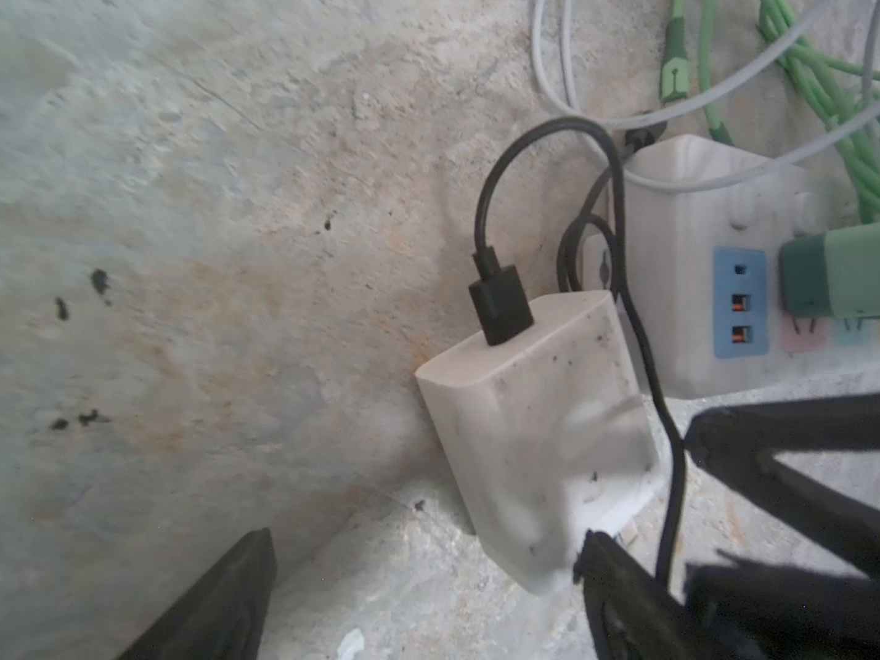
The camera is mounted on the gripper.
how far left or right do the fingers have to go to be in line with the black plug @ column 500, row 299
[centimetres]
Measured sideways from the fingers, the position of the black plug @ column 500, row 299 is 2.0 cm to the right.
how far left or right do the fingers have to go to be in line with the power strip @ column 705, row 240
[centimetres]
Measured sideways from the fingers, the position of the power strip @ column 705, row 240 is 8.8 cm to the right.
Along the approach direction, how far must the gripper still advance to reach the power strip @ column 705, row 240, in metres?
The axial distance from the jaws to the power strip @ column 705, row 240 is 0.063 m.
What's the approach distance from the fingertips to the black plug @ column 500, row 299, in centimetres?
Looking down the gripper's axis, the fingertips are behind the black plug @ column 500, row 299 by 3.7 cm.
